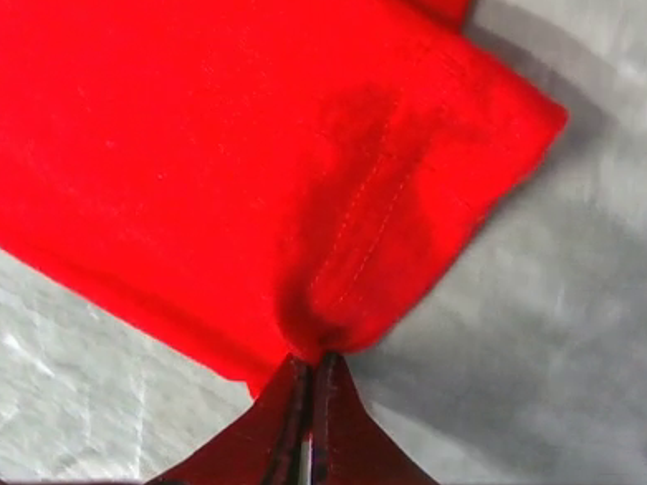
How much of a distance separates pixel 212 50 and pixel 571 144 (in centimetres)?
6.4

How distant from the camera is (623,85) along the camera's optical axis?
0.09 m

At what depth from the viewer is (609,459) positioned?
0.407 feet

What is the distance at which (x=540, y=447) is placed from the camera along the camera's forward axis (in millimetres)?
132

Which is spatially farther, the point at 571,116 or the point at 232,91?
the point at 232,91

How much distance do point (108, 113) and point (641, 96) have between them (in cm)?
10.2

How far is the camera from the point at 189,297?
0.16 metres

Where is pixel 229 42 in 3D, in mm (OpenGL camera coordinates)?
(-16, 35, -117)

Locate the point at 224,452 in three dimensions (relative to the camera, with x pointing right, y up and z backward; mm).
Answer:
(-14, -29, -87)

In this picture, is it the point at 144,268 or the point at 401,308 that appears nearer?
the point at 401,308

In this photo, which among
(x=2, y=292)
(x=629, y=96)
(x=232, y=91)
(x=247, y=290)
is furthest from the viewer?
(x=2, y=292)

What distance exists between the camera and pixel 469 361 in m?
0.13

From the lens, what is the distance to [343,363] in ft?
0.44

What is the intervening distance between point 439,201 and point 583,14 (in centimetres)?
3.6

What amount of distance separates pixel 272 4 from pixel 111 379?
0.14 meters

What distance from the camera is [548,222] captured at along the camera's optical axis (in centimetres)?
10.6

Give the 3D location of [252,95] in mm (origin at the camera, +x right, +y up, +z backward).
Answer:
(-13, 26, -120)

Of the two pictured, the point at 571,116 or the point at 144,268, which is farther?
the point at 144,268

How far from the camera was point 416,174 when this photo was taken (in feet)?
0.37

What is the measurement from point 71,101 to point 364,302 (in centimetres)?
7.6

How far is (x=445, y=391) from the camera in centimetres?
13.6

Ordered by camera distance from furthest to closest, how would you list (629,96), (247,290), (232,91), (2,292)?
(2,292)
(247,290)
(232,91)
(629,96)

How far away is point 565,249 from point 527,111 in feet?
0.08
